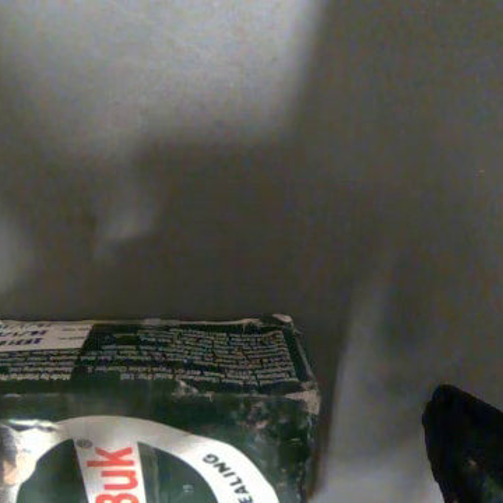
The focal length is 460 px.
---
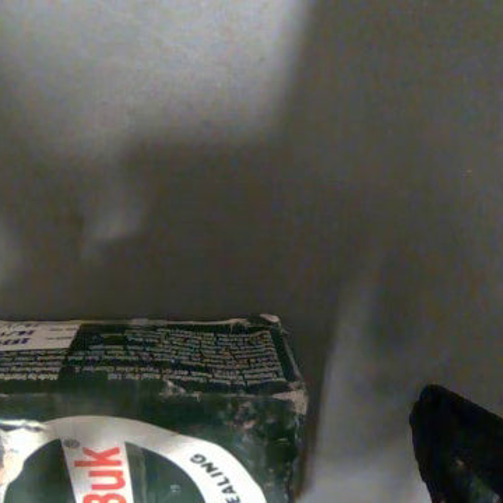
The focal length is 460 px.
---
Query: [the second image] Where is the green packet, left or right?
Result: left
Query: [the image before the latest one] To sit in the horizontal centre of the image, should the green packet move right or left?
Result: right
